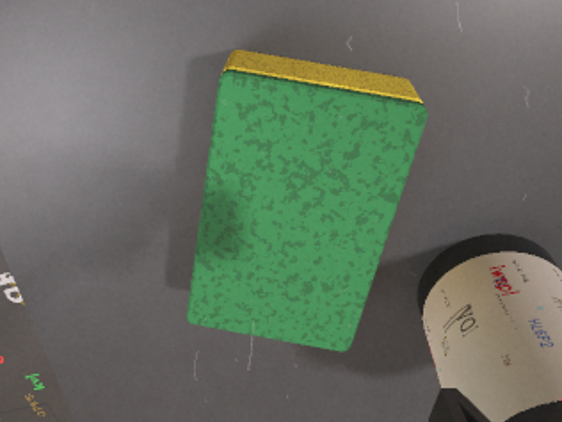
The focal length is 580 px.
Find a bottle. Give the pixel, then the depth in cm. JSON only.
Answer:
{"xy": [555, 389], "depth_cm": 17.7}

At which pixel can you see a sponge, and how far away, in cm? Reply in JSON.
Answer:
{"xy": [299, 196], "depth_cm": 21.1}

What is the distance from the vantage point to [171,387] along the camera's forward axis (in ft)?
0.998

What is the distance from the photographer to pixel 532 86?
22.8 centimetres

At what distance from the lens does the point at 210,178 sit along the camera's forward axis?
0.208 metres

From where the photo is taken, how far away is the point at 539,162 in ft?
0.792

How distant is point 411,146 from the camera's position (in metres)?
0.201

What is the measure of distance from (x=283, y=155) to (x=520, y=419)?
109mm

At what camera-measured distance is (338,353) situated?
289 mm

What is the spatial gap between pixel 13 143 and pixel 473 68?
187 mm

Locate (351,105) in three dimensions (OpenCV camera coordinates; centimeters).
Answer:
(2.2, -3.4, 19.5)

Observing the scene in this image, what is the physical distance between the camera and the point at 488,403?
18.7 centimetres

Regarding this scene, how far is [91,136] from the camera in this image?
240 millimetres

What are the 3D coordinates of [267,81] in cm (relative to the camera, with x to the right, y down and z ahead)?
(-0.5, -4.2, 19.2)
